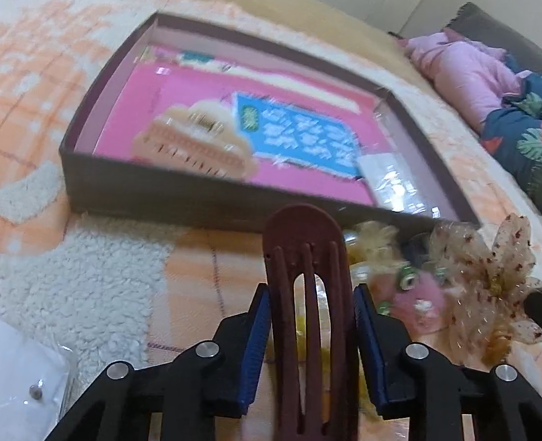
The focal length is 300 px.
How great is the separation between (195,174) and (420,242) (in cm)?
15.8

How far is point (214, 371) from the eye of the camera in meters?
0.073

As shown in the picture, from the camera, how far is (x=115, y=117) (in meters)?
0.178

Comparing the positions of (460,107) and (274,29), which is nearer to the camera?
(274,29)

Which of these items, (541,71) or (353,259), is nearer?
(353,259)

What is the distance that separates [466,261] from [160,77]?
27.5 centimetres

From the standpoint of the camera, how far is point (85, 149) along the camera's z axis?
0.139 m

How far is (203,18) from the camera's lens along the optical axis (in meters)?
0.362

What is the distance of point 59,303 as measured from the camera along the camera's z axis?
9.8cm

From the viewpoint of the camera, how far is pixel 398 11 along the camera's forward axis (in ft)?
7.113

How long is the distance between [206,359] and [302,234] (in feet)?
0.190

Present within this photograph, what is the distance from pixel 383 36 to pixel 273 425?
1.694 meters

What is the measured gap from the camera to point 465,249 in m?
0.168

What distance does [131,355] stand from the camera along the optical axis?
9.7 centimetres

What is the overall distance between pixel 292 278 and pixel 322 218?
1.00 inches

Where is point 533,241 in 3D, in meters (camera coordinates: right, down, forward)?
(0.435, 0.036, 0.364)

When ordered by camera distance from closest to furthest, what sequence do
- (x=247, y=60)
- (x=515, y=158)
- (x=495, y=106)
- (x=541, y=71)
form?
(x=247, y=60)
(x=515, y=158)
(x=495, y=106)
(x=541, y=71)

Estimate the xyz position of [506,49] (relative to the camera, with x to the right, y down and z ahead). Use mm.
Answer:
(1350, -1033, 1161)

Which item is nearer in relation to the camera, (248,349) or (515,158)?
(248,349)

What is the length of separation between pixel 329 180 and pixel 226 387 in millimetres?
181

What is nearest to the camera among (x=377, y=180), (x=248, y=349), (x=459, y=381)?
(x=459, y=381)

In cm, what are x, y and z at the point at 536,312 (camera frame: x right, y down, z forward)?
(16.8, 6.1, 13.1)

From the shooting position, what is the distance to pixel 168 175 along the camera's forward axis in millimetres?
123
